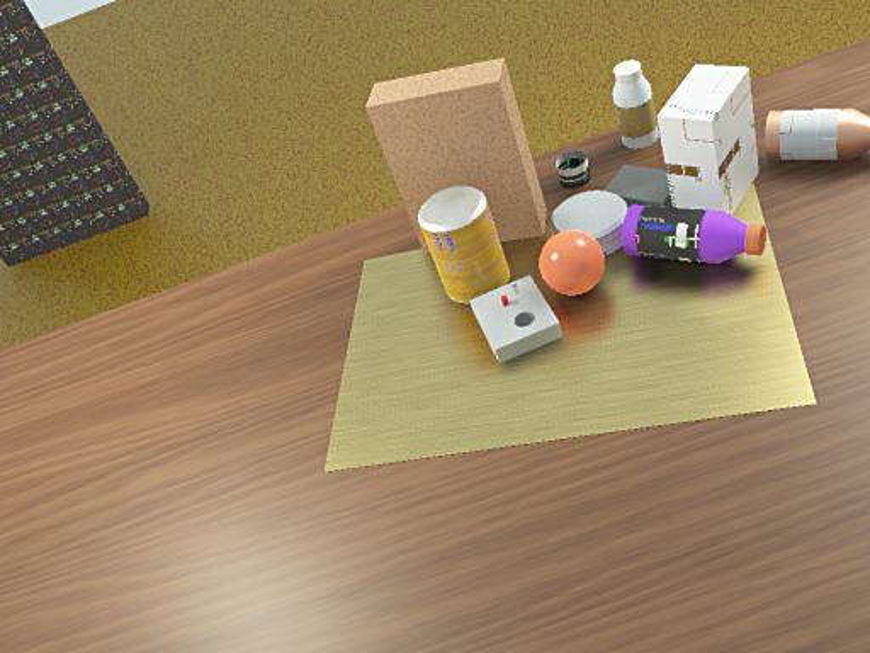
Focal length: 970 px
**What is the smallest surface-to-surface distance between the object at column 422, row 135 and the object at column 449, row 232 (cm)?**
Approximately 3 centimeters.

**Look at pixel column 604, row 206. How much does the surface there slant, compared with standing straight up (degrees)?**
Approximately 90 degrees.

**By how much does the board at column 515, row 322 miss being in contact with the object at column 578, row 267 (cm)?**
Approximately 1 centimeter.

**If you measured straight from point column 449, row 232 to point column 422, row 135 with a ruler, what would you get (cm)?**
Approximately 12 centimeters.

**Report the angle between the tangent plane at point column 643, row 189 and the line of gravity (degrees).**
Approximately 89 degrees.

